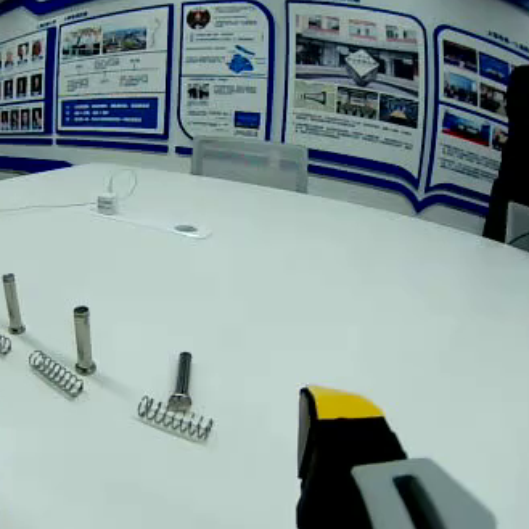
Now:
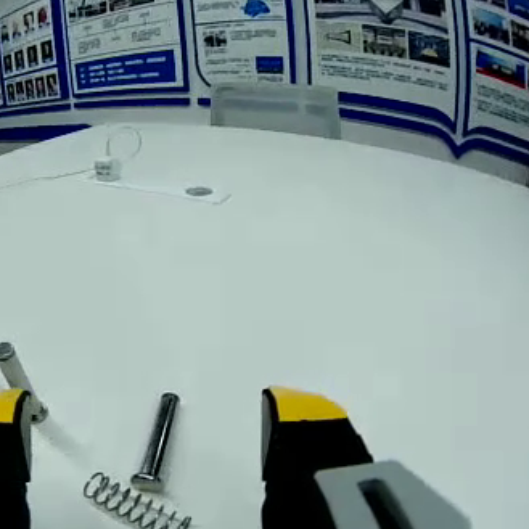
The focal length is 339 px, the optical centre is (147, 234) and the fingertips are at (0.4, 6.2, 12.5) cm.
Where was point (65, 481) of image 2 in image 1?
[116, 410]
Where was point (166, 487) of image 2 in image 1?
[192, 406]
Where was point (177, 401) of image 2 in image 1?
[190, 358]
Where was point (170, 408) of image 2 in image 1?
[187, 360]
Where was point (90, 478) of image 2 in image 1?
[141, 400]
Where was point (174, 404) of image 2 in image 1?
[189, 359]
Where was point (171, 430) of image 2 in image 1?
[189, 372]
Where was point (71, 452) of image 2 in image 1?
[118, 391]
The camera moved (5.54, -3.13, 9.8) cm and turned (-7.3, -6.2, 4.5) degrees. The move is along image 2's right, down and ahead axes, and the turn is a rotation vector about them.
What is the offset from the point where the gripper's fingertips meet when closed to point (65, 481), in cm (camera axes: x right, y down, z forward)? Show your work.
Same point in image 1: (116, 410)
Lens distortion: too large to triangulate
Depth by eye ~ 13.6 cm
Right of the camera ~ -4.2 cm
Down from the camera ~ 12.7 cm
From the fingertips = (right, down, depth) - fingertips = (-4.2, 12.7, 13.6) - (0.4, 6.2, 12.5) = (-4.6, 6.5, 1.1) cm
Is that point where the fingertips would close? no
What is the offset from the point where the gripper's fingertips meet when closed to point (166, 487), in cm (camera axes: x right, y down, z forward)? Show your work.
Same point in image 1: (192, 406)
Lens distortion: too large to triangulate
Depth by eye ~ 13.2 cm
Right of the camera ~ 0.9 cm
Down from the camera ~ 12.5 cm
From the fingertips = (right, down, depth) - fingertips = (0.9, 12.5, 13.2) - (0.4, 6.2, 12.5) = (0.5, 6.3, 0.7) cm
Is that point where the fingertips would close? no
